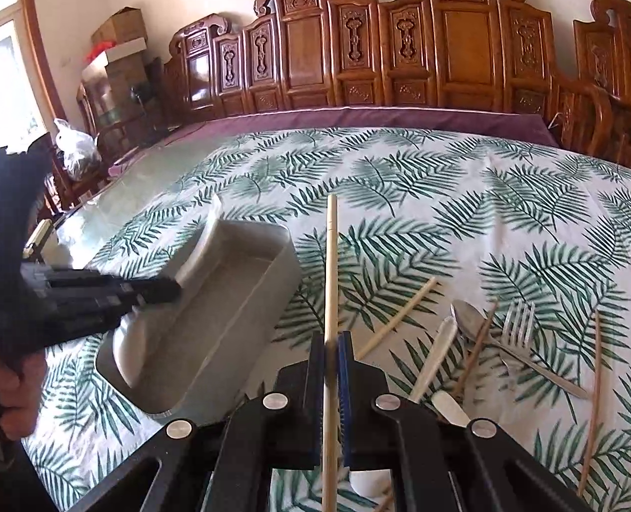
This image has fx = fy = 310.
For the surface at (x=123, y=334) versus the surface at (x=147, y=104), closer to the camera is the surface at (x=123, y=334).
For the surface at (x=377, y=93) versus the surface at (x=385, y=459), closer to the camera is the surface at (x=385, y=459).
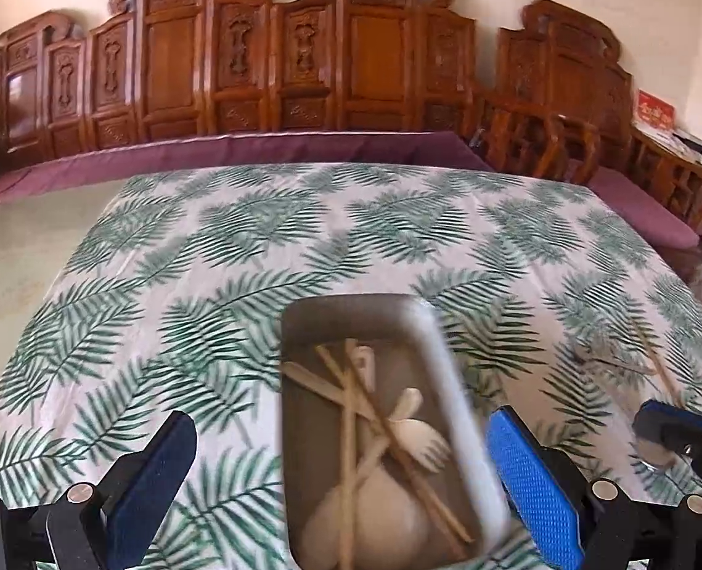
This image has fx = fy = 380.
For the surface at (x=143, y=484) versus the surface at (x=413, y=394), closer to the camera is the surface at (x=143, y=484).
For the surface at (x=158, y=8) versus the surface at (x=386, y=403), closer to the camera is the surface at (x=386, y=403).
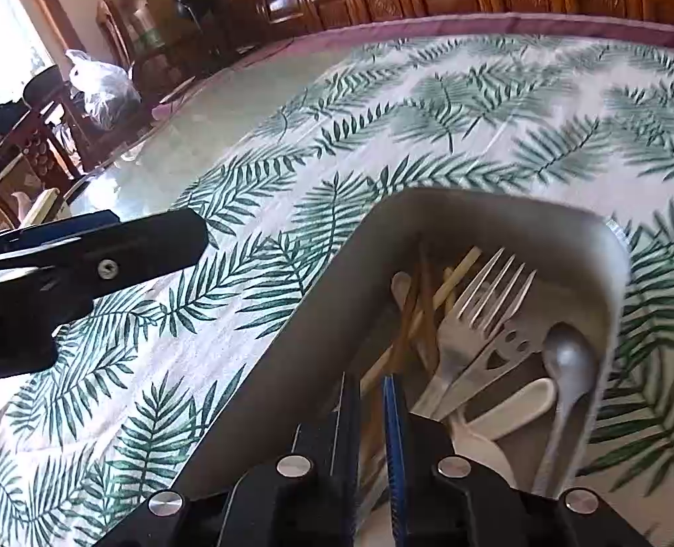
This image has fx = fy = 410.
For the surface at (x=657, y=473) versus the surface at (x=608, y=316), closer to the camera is the surface at (x=657, y=473).
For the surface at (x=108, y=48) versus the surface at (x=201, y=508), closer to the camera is the surface at (x=201, y=508).
